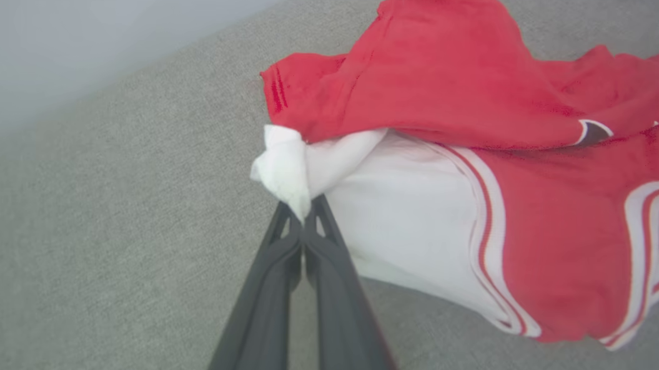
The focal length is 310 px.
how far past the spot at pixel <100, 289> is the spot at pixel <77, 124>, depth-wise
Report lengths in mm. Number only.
73
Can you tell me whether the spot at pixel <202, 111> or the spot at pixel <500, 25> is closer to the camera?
spot at pixel <500, 25>
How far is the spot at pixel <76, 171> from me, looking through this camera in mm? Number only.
238
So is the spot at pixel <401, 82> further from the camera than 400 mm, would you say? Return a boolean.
false
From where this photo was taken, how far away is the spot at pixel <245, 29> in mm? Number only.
311
